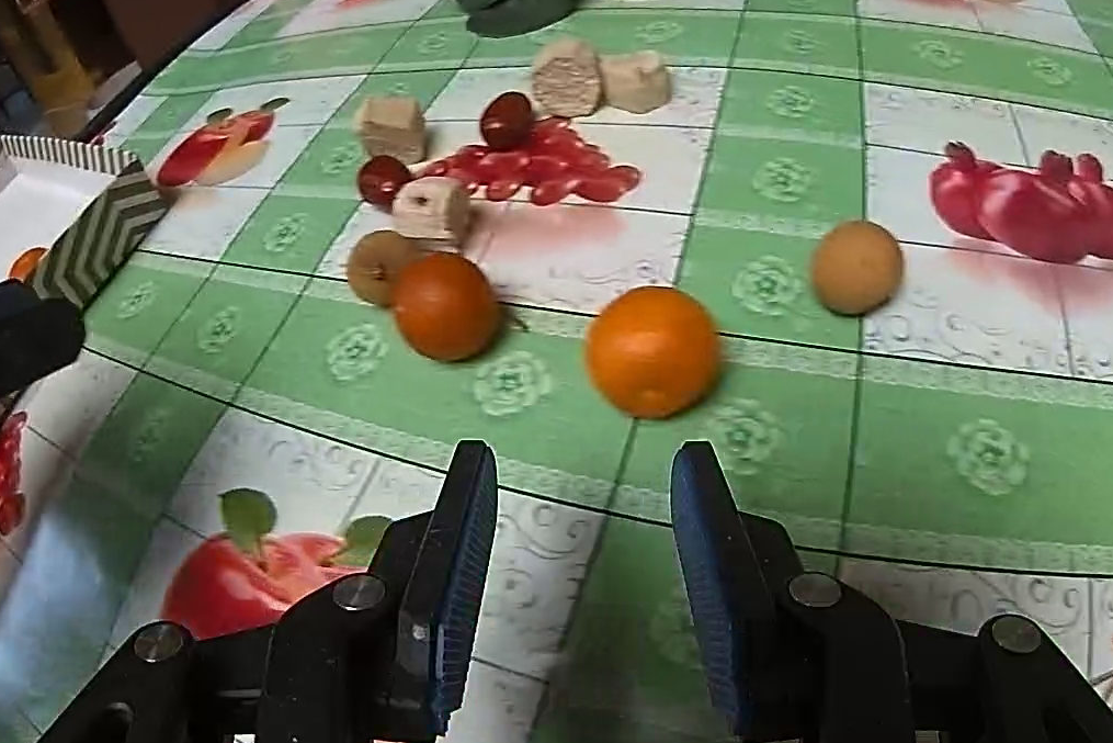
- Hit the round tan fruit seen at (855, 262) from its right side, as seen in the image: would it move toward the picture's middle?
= yes
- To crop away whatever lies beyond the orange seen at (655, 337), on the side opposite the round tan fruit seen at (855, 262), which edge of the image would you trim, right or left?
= left
